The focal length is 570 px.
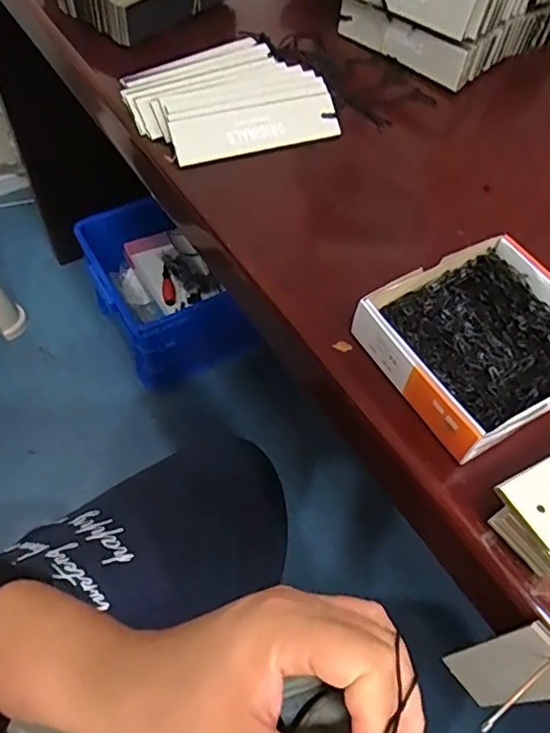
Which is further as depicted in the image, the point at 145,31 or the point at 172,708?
the point at 145,31

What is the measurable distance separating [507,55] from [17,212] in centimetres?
115.1

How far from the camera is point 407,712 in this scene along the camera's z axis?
20.6 centimetres

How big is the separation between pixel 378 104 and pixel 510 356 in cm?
25.9

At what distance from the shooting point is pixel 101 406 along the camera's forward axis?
1122 millimetres

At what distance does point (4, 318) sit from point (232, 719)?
108.7cm

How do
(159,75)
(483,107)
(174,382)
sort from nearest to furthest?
(159,75)
(483,107)
(174,382)

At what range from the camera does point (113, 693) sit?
0.215 m

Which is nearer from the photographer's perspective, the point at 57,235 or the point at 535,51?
the point at 535,51

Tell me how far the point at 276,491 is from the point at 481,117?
414 millimetres

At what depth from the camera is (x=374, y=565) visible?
38.77 inches

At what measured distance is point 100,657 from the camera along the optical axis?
227mm

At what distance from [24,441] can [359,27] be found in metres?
0.918

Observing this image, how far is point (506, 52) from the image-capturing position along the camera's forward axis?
1.687 feet

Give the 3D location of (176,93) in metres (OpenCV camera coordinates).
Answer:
(-0.073, -0.202, 0.423)

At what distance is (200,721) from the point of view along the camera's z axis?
20.2 centimetres

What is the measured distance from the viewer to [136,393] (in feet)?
3.677

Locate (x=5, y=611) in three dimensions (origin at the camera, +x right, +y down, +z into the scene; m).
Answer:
(-0.115, 0.105, 0.245)

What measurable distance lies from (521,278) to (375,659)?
0.767 feet

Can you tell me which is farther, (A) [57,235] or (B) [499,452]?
(A) [57,235]

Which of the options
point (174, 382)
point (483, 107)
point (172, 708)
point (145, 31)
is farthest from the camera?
point (174, 382)

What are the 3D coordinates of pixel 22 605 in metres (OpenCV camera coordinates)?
(-0.109, 0.103, 0.248)

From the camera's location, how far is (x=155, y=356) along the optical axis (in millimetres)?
1142
